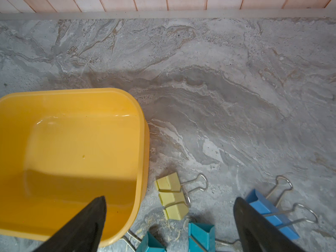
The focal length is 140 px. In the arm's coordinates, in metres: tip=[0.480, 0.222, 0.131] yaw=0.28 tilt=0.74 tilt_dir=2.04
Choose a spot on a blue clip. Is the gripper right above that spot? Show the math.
Blue clip: pixel (268, 211)
Spot straight below the gripper: (183, 183)
Error right in the picture ≈ 0.099 m
Error up in the picture ≈ -0.023 m
Picture right, in the arm's axes = (cos(yaw), sin(yaw)) = (cos(0.28), sin(0.28)) = (0.961, 0.276)
Picture up, in the arm's axes = (-sin(yaw), cos(yaw)) = (-0.276, 0.961)
Move = error right × picture right + error up × picture up = 0.099 × (0.961, 0.276) + (-0.023) × (-0.276, 0.961) = (0.101, 0.005) m
Goal = tip + move = (0.480, 0.222) + (0.101, 0.005) = (0.581, 0.227) m
Length of the move = √(0.101² + 0.005²) = 0.101 m
Lined up (within 0.02 m)? 0.101 ≥ 0.02, so no
